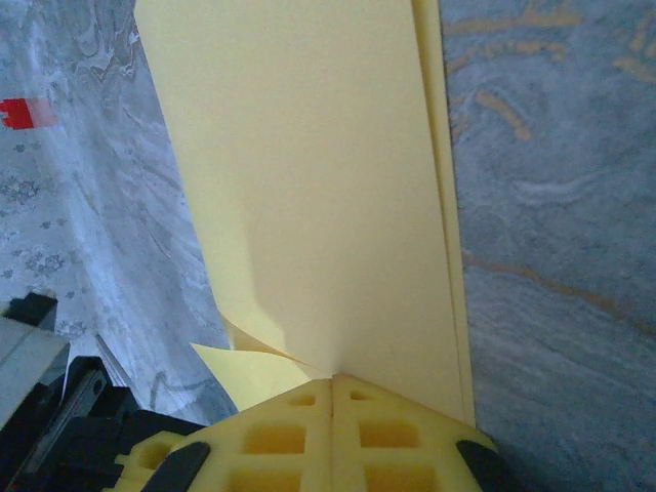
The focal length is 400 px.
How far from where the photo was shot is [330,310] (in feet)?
0.291

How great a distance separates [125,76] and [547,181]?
159mm

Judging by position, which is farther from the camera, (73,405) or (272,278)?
(73,405)

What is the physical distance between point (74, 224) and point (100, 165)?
0.770ft

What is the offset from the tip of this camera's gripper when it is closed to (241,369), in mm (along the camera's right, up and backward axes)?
(-32, -8, -47)

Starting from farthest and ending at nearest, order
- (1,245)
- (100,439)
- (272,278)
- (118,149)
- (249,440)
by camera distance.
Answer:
(1,245), (118,149), (100,439), (272,278), (249,440)

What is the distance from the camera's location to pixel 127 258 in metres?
0.250

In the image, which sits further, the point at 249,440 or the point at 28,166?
the point at 28,166

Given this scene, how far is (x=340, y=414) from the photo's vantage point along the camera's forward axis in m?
0.073

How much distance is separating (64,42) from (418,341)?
24.8 cm

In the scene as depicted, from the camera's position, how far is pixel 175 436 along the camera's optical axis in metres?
0.155

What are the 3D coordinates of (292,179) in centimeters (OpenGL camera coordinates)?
(-0.8, 1.4, -8.5)

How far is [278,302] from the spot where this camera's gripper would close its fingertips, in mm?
28

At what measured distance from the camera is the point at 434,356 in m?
0.069

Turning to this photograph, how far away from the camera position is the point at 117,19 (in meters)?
0.141

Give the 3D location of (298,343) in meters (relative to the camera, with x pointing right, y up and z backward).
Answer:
(-0.008, -0.025, -0.105)

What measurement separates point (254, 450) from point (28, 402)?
0.274 feet

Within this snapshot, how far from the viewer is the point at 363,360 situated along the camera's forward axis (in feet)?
0.279

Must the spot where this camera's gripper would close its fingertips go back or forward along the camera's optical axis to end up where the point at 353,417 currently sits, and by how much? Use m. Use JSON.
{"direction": "back", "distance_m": 0.022}

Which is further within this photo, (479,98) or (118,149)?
(118,149)

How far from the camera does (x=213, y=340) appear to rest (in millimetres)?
162

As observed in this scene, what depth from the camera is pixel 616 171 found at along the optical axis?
0.134ft

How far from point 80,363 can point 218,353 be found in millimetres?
71

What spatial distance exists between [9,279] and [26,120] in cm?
26.7

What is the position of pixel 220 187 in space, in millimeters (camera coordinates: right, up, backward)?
(-31, 17, -113)

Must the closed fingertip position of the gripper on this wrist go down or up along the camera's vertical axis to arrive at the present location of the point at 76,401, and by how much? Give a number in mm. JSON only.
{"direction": "down", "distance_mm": 29}

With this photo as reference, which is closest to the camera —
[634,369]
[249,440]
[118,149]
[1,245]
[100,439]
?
[634,369]
